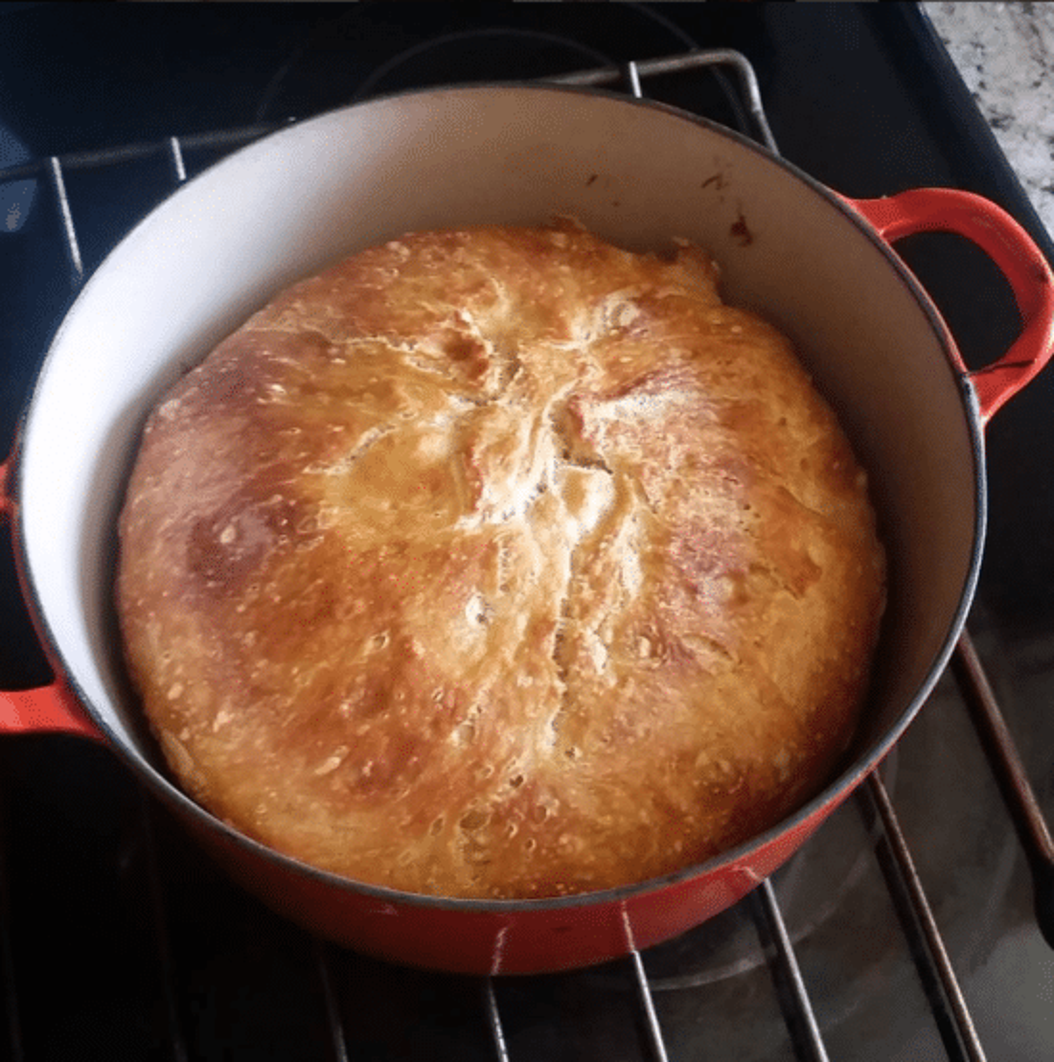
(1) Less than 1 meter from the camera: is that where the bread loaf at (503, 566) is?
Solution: yes
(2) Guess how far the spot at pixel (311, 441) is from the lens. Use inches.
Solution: The depth is 21 inches.
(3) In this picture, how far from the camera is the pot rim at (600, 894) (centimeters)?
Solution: It's 44 centimeters away.
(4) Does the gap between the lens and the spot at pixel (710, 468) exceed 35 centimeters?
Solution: yes
